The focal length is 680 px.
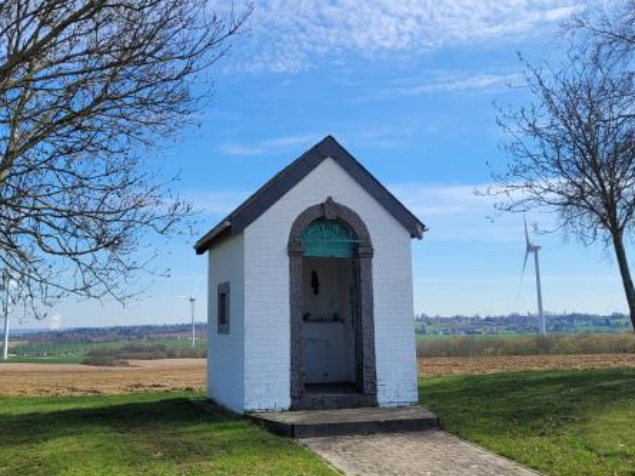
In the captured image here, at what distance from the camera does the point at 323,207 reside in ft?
45.1

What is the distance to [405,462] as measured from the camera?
9.84 metres

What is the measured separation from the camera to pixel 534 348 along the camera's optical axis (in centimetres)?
4702

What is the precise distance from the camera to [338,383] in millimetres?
15517

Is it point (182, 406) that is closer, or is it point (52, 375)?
point (182, 406)

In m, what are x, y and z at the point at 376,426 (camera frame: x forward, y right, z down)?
(11.81, 1.01, 3.22)

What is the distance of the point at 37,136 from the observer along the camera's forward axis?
39.2ft

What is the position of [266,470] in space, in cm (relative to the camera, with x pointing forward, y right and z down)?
(896, -67, 303)

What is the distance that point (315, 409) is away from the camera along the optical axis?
1312 centimetres

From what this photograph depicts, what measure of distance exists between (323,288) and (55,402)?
30.3 feet

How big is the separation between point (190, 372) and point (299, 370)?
1416 inches

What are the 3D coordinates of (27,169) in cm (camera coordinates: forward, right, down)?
(1241, -539, -128)

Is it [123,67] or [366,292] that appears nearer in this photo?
[123,67]

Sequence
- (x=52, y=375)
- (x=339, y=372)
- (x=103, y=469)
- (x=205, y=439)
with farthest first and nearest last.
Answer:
(x=52, y=375), (x=339, y=372), (x=205, y=439), (x=103, y=469)

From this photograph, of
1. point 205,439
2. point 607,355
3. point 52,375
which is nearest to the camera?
point 205,439

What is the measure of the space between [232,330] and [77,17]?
676cm

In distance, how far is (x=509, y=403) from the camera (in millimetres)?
15108

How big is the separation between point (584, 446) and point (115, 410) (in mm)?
9963

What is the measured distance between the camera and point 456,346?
5277cm

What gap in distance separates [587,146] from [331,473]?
48.3 ft

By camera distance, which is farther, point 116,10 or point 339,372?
point 339,372

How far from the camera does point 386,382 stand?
13700 mm

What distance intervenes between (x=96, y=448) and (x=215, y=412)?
4.12 m
